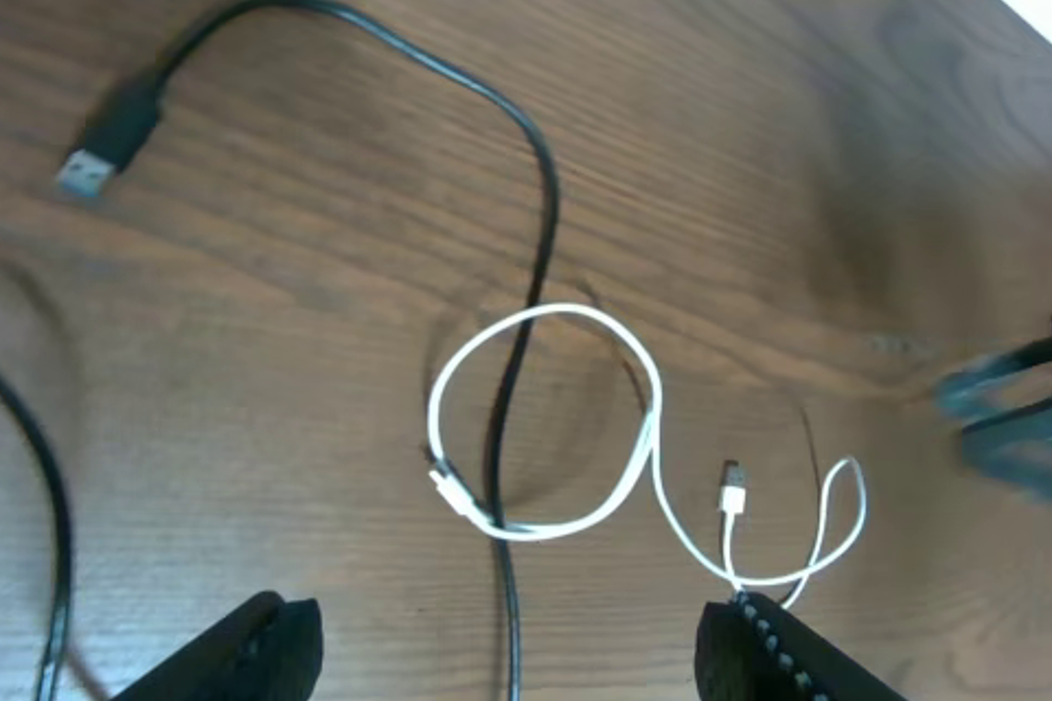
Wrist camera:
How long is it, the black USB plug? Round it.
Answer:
0.05 m
